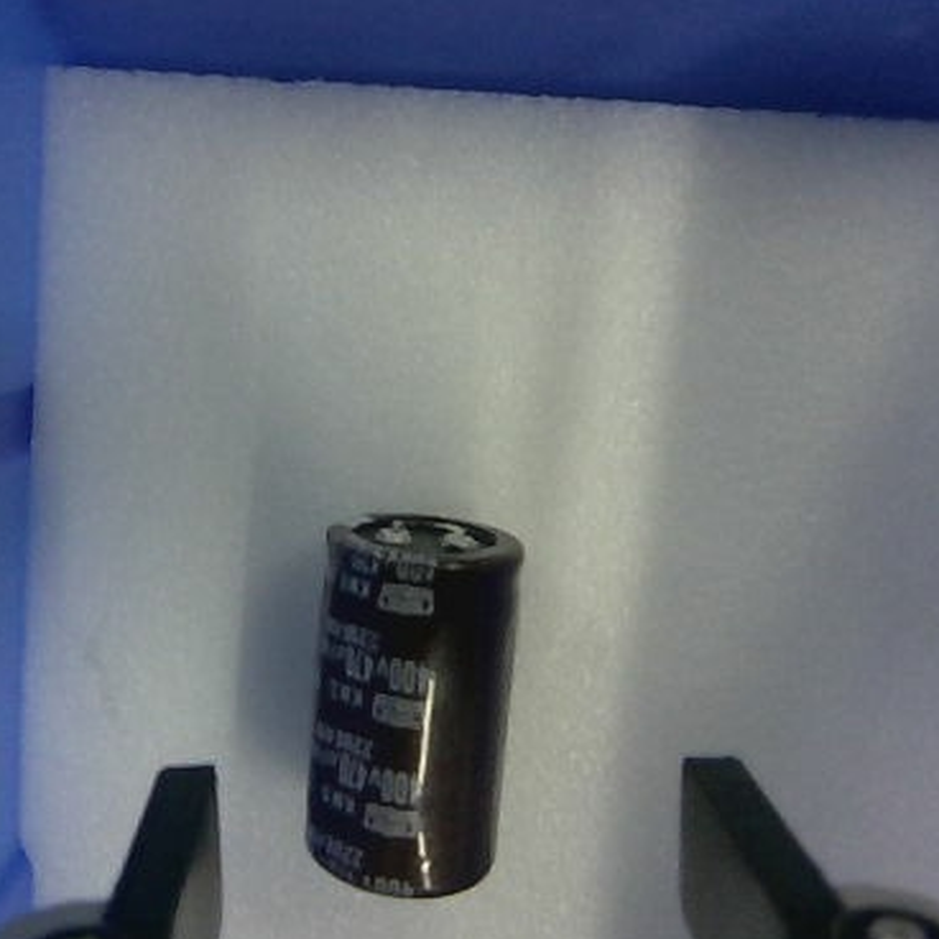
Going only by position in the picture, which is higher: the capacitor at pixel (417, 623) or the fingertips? the capacitor at pixel (417, 623)
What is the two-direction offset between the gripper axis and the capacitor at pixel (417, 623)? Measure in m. left: 0.003 m, up: 0.021 m
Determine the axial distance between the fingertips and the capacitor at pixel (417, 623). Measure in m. around 0.020 m
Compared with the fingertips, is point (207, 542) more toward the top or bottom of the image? top
